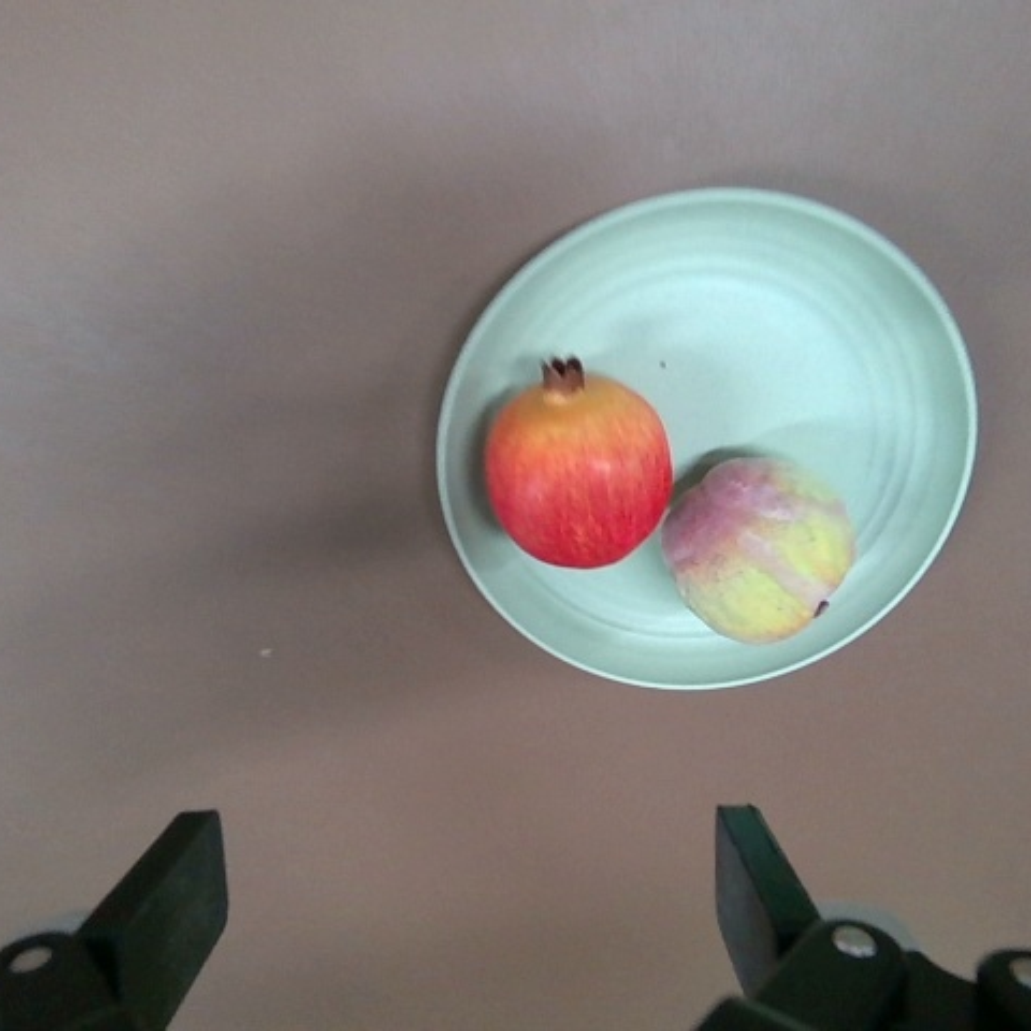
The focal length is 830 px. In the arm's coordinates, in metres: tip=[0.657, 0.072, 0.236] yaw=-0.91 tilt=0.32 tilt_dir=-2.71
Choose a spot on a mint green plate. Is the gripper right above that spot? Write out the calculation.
Mint green plate: pixel (765, 321)
Going straight down, the gripper lands at: (524, 494)
Gap right in the picture ≈ 0.097 m
Gap up in the picture ≈ 0.054 m
Picture right, in the arm's axes = (cos(yaw), sin(yaw)) = (cos(-0.91), sin(-0.91)) = (0.614, -0.790)
Picture up, in the arm's axes = (-sin(yaw), cos(yaw)) = (0.790, 0.614)
Move = gap right * picture right + gap up * picture up = 0.097 * (0.614, -0.790) + 0.054 * (0.790, 0.614) = (0.102, -0.043) m
Target = tip + move = (0.657, 0.072) + (0.102, -0.043) = (0.759, 0.029) m
Length of the move = sqrt(0.102^2 + (-0.043)^2) = 0.111 m
Lined up (within 0.02 m)? 0.111 >= 0.02, so no
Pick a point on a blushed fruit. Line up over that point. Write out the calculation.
Blushed fruit: pixel (761, 535)
Going straight down, the gripper lands at: (524, 494)
Gap right in the picture ≈ 0.091 m
Gap up in the picture ≈ -0.018 m
Picture right, in the arm's axes = (cos(yaw), sin(yaw)) = (cos(-0.91), sin(-0.91)) = (0.614, -0.790)
Picture up, in the arm's axes = (-sin(yaw), cos(yaw)) = (0.790, 0.614)
Move = gap right * picture right + gap up * picture up = 0.091 * (0.614, -0.790) + (-0.018) * (0.790, 0.614) = (0.042, -0.083) m
Target = tip + move = (0.657, 0.072) + (0.042, -0.083) = (0.699, -0.011) m
Length of the move = sqrt(0.042^2 + (-0.083)^2) = 0.093 m
Lined up before the move (within 0.02 m)? 0.093 >= 0.02, so no
